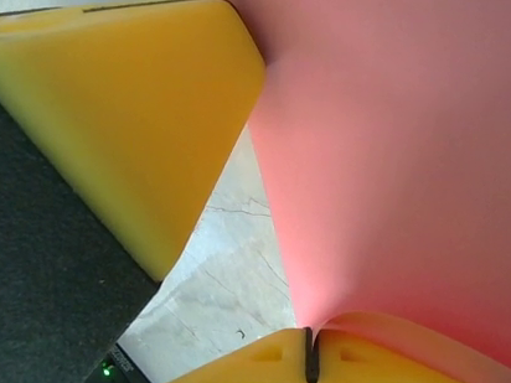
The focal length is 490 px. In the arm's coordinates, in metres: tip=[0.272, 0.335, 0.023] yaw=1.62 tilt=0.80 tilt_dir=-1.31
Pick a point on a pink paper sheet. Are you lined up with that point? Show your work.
Pink paper sheet: pixel (480, 127)
Spot straight below the gripper: (351, 322)
Offset right in the image ≈ 0.019 m
Offset up in the image ≈ 0.052 m
Image right, in the arm's axes = (cos(yaw), sin(yaw)) = (cos(1.62), sin(1.62)) = (-0.049, 0.999)
Image up, in the arm's axes = (-sin(yaw), cos(yaw)) = (-0.999, -0.049)
Move = offset right × image right + offset up × image up = 0.019 × (-0.049, 0.999) + 0.052 × (-0.999, -0.049) = (-0.053, 0.016) m
Goal = tip + move = (0.272, 0.335) + (-0.053, 0.016) = (0.219, 0.351) m
Distance to move = √((-0.053)² + 0.016²) = 0.055 m
Lined up (within 0.02 m)? 0.055 ≥ 0.02, so no
